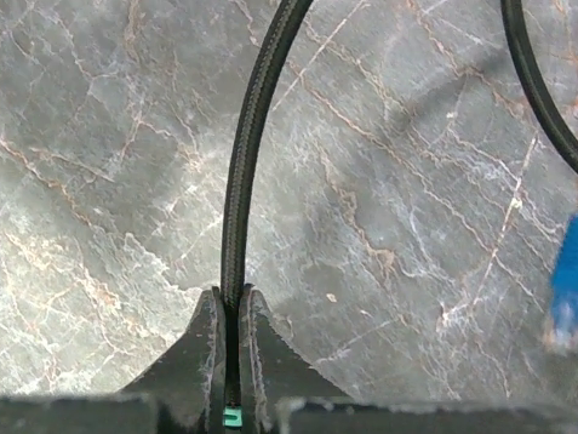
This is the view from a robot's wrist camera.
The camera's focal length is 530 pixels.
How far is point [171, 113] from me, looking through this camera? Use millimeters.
192 mm
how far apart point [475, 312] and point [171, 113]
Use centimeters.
12.7 cm
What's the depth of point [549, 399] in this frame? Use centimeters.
17.6 cm
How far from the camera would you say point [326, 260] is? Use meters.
0.184 m
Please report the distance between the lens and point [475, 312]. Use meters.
0.180 m
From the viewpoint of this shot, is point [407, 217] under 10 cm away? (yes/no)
no
